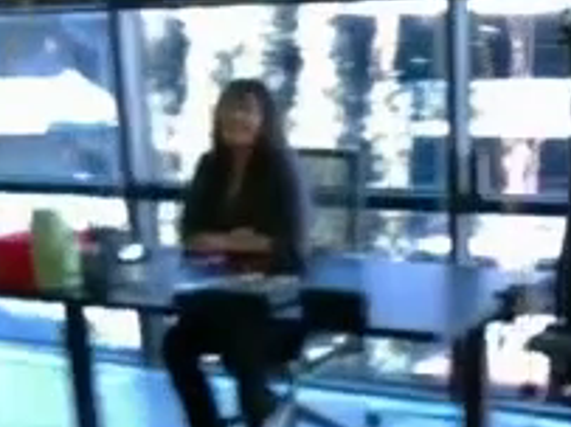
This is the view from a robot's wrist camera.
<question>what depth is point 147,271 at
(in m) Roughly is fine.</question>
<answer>It's roughly 2.6 meters from the lens.</answer>
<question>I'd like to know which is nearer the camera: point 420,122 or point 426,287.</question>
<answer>Point 426,287 is closer.</answer>
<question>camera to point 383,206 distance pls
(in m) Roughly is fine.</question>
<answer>It's roughly 3.7 meters from the lens.</answer>
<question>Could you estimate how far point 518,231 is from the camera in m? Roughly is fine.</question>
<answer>The depth is 3.4 meters.</answer>
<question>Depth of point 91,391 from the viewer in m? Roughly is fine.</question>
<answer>About 3.1 meters from the camera.</answer>
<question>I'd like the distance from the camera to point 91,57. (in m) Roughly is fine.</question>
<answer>Roughly 4.3 meters.</answer>
